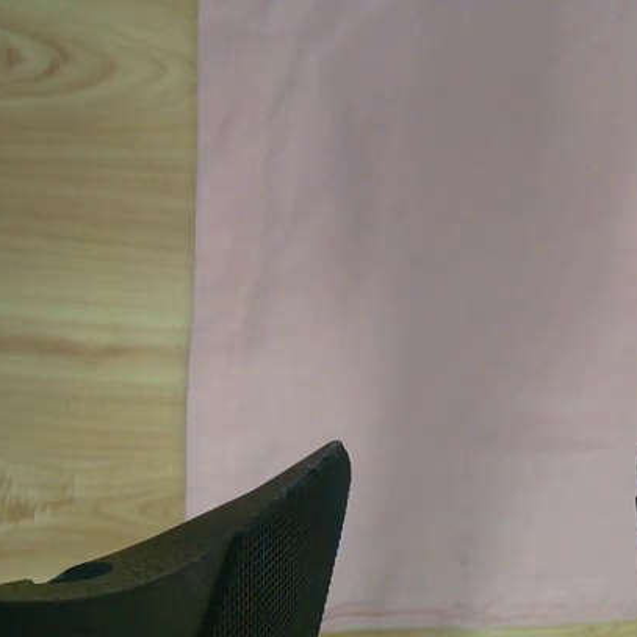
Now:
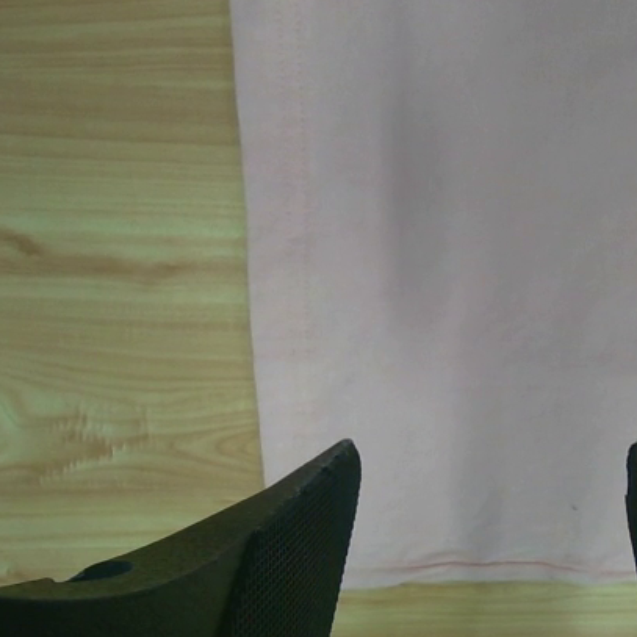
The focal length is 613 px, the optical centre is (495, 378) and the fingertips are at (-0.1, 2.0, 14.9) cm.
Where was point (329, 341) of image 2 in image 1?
[260, 413]
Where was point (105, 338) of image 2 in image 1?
[42, 410]
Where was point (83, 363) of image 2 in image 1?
[17, 432]
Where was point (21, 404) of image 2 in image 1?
out of view
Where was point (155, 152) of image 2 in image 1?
[113, 253]
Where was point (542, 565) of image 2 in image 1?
[435, 613]
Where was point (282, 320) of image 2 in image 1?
[218, 391]
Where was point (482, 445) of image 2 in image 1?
[388, 508]
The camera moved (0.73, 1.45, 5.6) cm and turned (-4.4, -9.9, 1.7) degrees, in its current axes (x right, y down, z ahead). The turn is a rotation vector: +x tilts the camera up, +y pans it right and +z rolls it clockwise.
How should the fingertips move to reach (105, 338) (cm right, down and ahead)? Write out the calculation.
In image 1: (42, 410)
Lens distortion: small
Corrected for the turn = (42, 410) rotated by (4.4, 9.9, -1.7) degrees = (189, 373)
Shift in x = 189 - 105 = 84 px
Pixels from centre = 189 - 495 = -306 px
Depth = (focal length · move right - pixels from centre · move ahead) / shift = (613 · 0.73 - (-306) · 5.6) / 84 = (447.49 - (-1713.6)) / 84 = 2161.09 / 84 = 25.7 cm
Right of the camera ≈ -16.6 cm
Down from the camera ≈ -1.7 cm
From the fingertips = (right, down, depth) - fingertips = (-16.6, -1.7, 25.7) - (-0.1, 2.0, 14.9) = (-16.5, -3.7, 10.8) cm
Between the fingers? no
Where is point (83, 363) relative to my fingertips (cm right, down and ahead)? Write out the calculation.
In image 1: (17, 432)
Lens distortion: small
Corrected for the turn = (17, 432) rotated by (4.4, 9.9, -1.7) degrees = (171, 393)
Shift in x = 171 - 83 = 88 px
Pixels from centre = 171 - 495 = -324 px
Depth = (focal length · move right - pixels from centre · move ahead) / shift = (613 · 0.73 - (-324) · 5.6) / 88 = (447.49 - (-1814.4)) / 88 = 2261.89 / 88 = 25.7 cm
Right of the camera ≈ -17.5 cm
Down from the camera ≈ -0.6 cm
From the fingertips = (right, down, depth) - fingertips = (-17.5, -0.6, 25.7) - (-0.1, 2.0, 14.9) = (-17.4, -2.6, 10.8) cm
Between the fingers? no
